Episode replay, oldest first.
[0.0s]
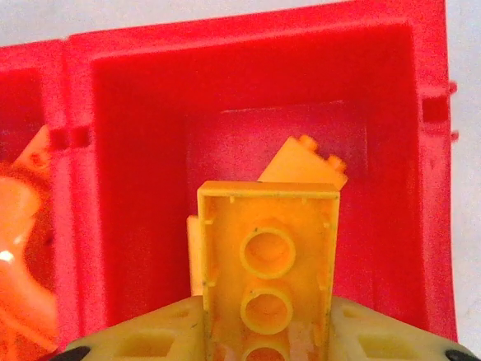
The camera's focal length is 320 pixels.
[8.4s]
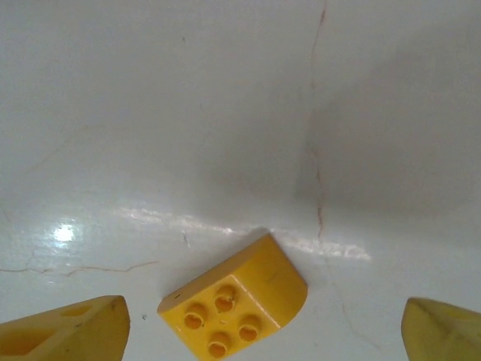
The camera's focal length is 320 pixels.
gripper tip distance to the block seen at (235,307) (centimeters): 3
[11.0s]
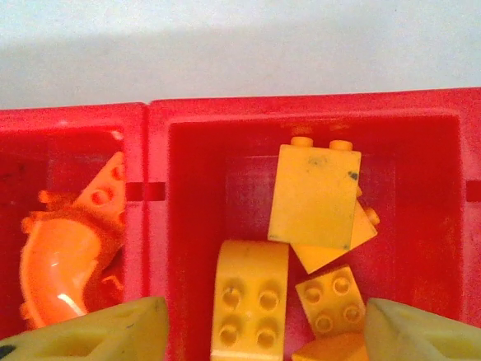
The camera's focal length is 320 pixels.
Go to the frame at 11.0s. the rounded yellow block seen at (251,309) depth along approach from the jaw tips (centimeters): 3
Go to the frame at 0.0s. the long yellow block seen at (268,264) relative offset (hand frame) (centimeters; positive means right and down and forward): +0, -2, +0
